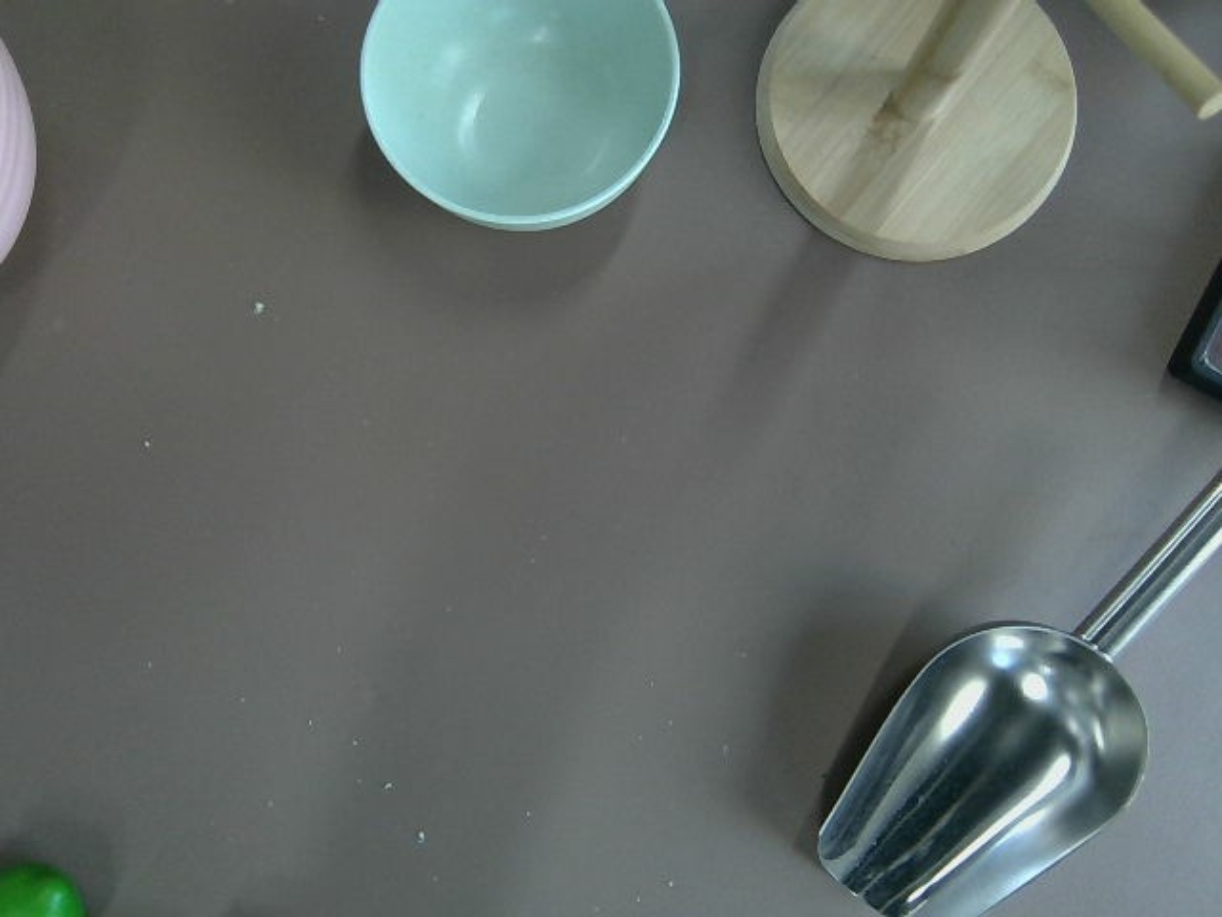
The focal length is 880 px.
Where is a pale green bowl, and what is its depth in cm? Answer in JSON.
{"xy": [520, 113], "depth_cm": 42.1}
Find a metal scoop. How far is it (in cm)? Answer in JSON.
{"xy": [1007, 753], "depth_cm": 38.1}
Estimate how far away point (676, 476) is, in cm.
41.1
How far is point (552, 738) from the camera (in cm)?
40.1
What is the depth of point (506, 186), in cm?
41.7
